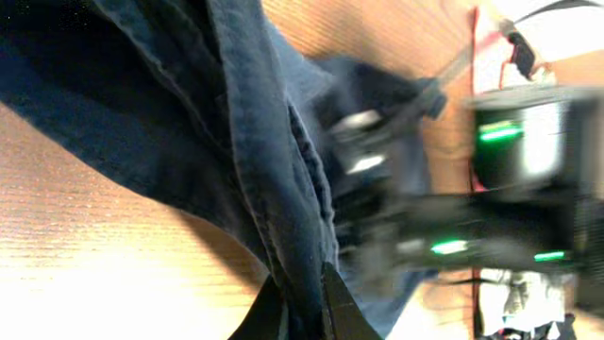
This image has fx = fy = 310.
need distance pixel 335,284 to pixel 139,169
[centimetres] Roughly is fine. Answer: 18 cm.
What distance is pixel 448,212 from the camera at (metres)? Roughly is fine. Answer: 0.20 m.
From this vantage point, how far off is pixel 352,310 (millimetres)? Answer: 67 mm.
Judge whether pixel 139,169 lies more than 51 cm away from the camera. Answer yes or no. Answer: No.
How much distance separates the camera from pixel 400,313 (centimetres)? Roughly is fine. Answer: 41 cm.
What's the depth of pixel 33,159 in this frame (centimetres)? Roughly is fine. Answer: 19 cm.
